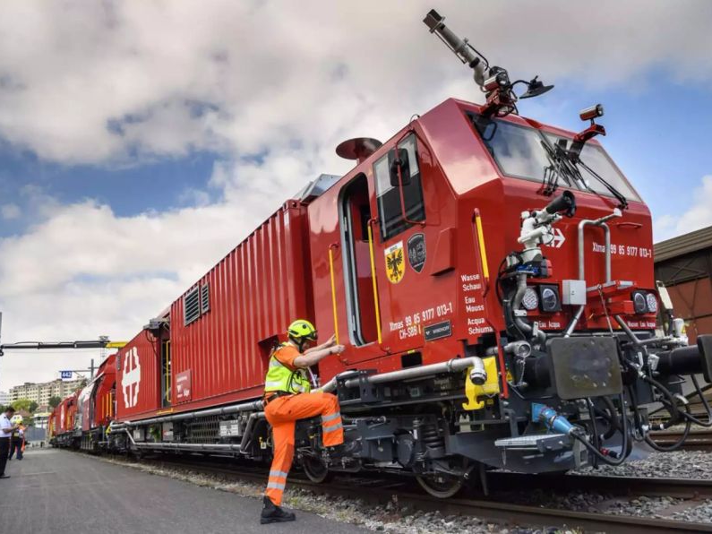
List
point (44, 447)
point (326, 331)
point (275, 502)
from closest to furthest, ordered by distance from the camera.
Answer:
point (275, 502) < point (326, 331) < point (44, 447)

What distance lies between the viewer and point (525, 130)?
5.31m

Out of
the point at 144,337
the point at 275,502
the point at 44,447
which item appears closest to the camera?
the point at 275,502

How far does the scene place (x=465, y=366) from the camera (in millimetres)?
4159

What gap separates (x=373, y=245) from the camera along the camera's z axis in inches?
213

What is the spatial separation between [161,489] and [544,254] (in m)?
5.79

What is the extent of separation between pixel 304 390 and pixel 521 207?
2.45 m

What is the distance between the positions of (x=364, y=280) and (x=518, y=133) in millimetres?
1913

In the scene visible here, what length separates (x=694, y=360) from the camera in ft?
14.9

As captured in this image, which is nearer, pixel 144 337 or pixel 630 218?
pixel 630 218

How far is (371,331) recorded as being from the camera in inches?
222

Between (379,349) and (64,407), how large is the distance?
2663 cm

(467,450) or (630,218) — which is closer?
(467,450)

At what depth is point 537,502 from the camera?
500cm

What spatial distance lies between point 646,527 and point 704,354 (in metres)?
1.40

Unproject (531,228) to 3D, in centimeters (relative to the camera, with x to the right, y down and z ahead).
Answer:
(124, -27, 434)

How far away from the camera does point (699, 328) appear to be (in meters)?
11.6

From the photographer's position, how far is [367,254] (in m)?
5.88

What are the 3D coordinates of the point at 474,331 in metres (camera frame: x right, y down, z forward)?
(0.82, 0.45, 4.29)

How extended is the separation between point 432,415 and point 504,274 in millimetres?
1275

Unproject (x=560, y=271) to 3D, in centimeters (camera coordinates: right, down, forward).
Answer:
(156, 3, 469)

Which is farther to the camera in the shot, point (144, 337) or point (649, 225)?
point (144, 337)

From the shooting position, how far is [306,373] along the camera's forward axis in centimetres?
629
